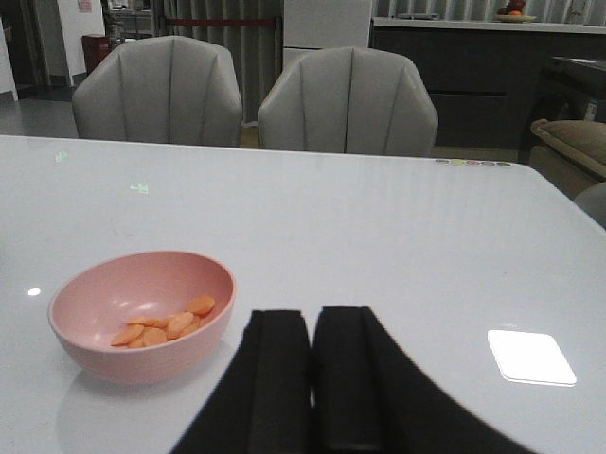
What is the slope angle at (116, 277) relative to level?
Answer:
58 degrees.
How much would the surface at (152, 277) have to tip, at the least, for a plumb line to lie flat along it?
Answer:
28 degrees.
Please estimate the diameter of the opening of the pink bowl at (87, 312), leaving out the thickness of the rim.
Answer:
12.9 centimeters.
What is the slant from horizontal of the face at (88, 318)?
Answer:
62 degrees.
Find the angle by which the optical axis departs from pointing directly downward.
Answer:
64 degrees.
